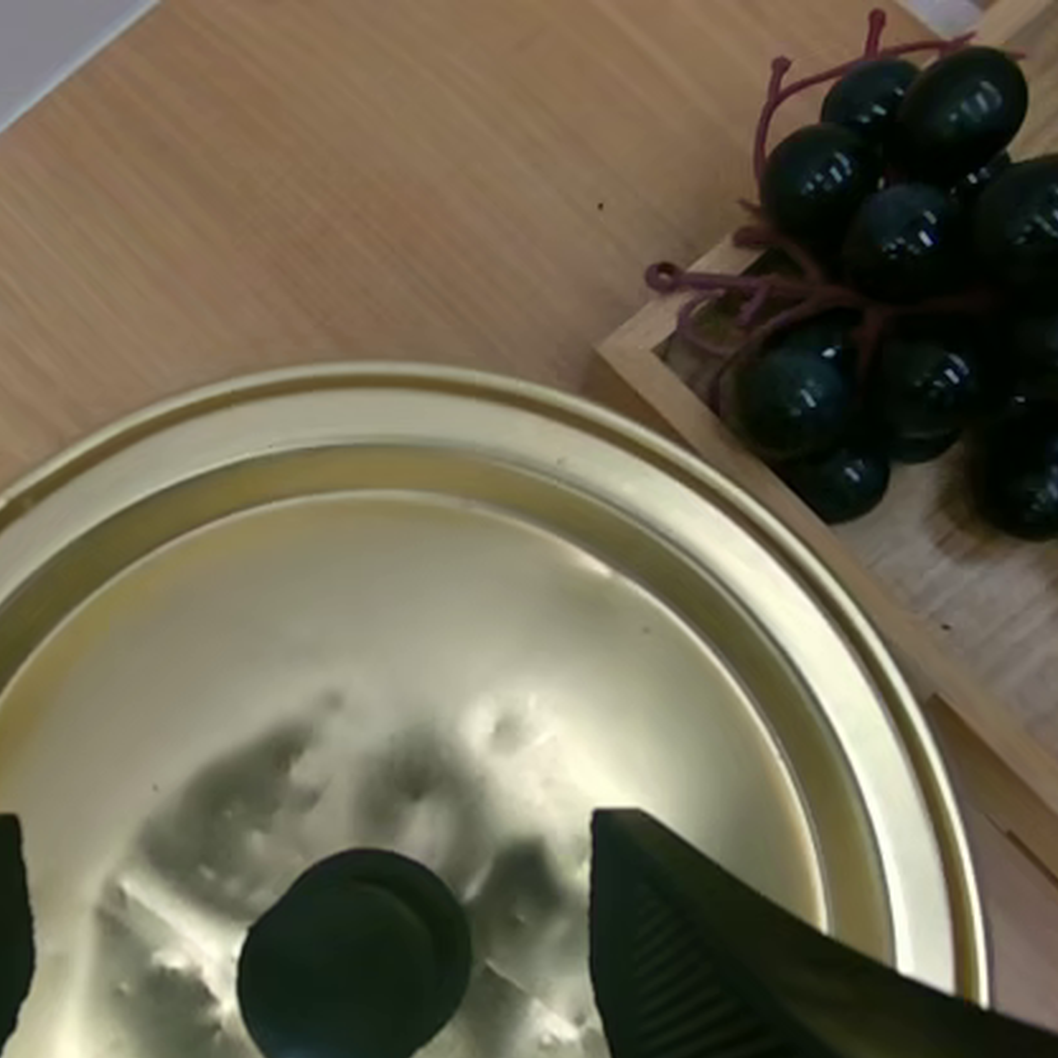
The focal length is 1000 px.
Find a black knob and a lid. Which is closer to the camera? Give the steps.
Black knob: pixel (357, 967), depth: about 11.3 cm
Lid: pixel (420, 639), depth: about 14.8 cm
Compare the depths: 11.3 < 14.8
Closer: black knob
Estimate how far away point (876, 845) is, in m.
0.139
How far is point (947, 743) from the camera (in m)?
0.200
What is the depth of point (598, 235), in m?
0.233
